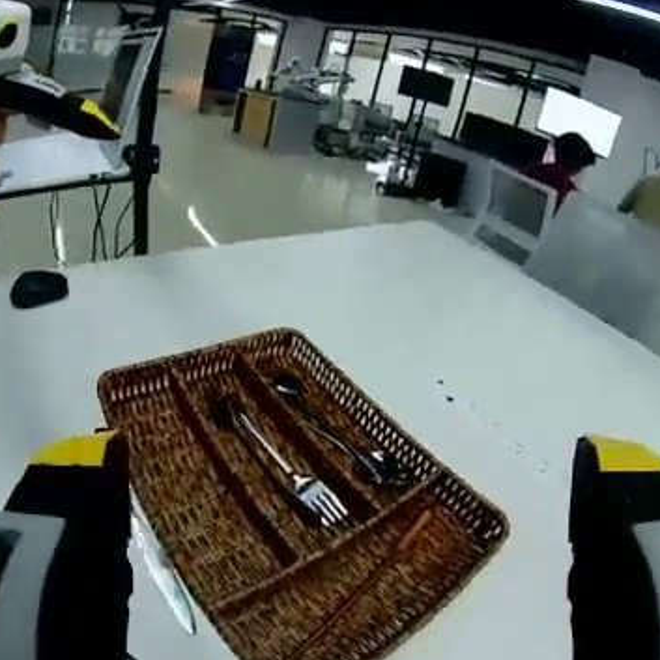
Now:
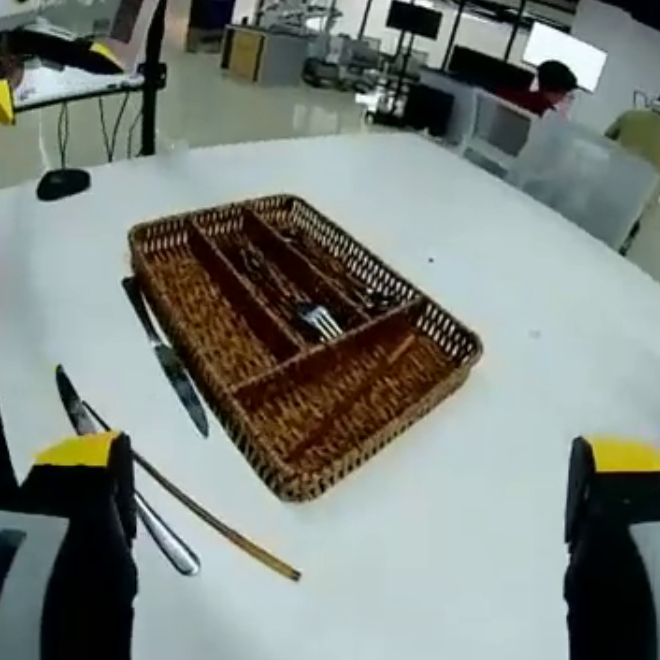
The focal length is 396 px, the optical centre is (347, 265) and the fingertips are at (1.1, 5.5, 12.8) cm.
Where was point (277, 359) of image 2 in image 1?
[270, 556]
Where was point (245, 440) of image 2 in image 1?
[237, 648]
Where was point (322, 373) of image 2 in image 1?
[322, 565]
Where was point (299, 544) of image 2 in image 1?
out of view
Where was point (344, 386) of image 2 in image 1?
[349, 578]
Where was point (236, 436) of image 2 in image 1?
[227, 641]
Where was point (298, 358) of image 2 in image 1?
[294, 567]
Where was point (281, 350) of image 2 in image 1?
[274, 544]
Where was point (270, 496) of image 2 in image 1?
out of view
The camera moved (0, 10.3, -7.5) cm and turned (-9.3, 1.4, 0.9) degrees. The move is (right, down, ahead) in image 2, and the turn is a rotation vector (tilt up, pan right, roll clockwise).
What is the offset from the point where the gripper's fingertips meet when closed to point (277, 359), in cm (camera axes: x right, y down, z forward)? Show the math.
Match in image 1: (270, 556)
Lens distortion: too large to triangulate
Depth ≈ 37.0 cm
Right of the camera ≈ -6.7 cm
Down from the camera ≈ 9.2 cm
From the fingertips = (right, down, depth) − fingertips = (-6.7, 9.2, 37.0) − (1.1, 5.5, 12.8) = (-7.8, 3.7, 24.2) cm
Between the fingers? no
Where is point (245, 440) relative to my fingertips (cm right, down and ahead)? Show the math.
Match in image 1: (237, 648)
Lens distortion: too large to triangulate
Depth ≈ 28.2 cm
Right of the camera ≈ -8.0 cm
Down from the camera ≈ 13.8 cm
From the fingertips = (right, down, depth) − fingertips = (-8.0, 13.8, 28.2) − (1.1, 5.5, 12.8) = (-9.1, 8.3, 15.4) cm
Between the fingers? no
